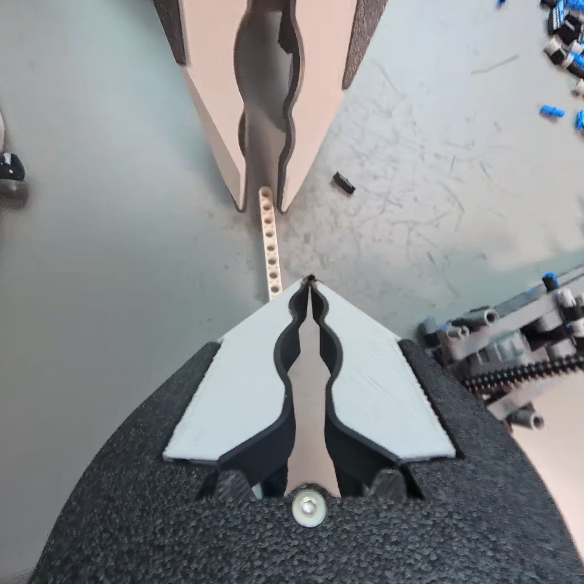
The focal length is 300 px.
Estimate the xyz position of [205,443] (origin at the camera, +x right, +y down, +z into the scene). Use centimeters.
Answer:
(-1.9, 3.3, 6.5)

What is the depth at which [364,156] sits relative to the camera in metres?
0.199

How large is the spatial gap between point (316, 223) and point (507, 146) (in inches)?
5.95

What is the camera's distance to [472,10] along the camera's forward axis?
228 millimetres

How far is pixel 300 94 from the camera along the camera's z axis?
141 mm

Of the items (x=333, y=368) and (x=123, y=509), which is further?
(x=333, y=368)

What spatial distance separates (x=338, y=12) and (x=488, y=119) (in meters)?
0.148

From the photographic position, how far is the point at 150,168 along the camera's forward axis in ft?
0.603

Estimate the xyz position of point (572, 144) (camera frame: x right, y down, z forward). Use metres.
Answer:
(0.207, -0.108, 0.218)

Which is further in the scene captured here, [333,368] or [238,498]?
[333,368]

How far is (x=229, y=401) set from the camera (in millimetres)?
75

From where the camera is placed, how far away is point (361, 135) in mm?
202

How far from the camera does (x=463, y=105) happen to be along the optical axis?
8.41 inches

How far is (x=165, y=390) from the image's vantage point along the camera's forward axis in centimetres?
7.9

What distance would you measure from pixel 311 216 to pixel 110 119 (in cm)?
12.5

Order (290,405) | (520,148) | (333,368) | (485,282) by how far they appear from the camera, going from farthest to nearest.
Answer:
(520,148)
(485,282)
(333,368)
(290,405)

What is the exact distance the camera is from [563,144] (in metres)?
0.217

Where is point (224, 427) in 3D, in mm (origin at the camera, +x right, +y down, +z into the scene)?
(-15, 31, 68)

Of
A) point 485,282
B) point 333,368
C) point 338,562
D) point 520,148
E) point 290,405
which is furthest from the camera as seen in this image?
point 520,148

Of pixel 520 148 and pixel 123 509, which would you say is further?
pixel 520 148

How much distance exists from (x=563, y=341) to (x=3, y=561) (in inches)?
11.39

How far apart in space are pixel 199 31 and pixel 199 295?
0.113m
